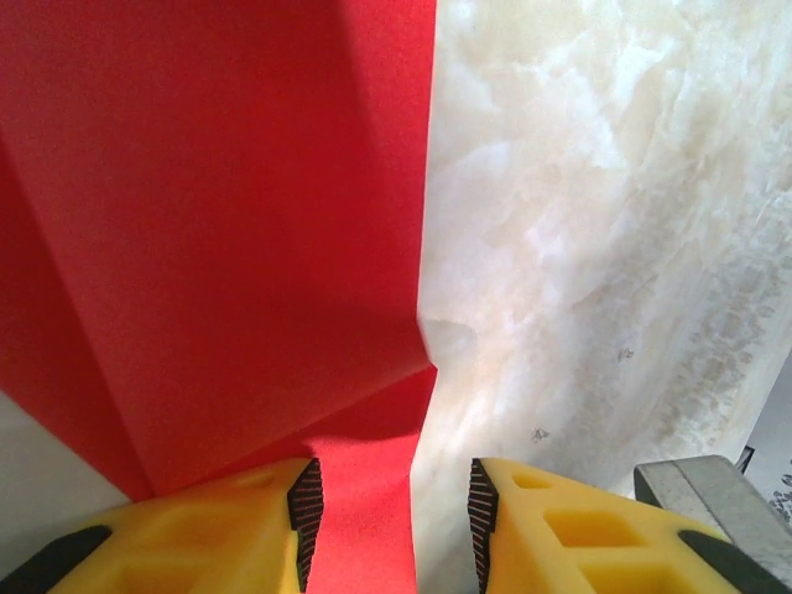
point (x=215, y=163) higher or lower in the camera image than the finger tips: higher
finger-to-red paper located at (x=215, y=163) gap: 6.5 centimetres
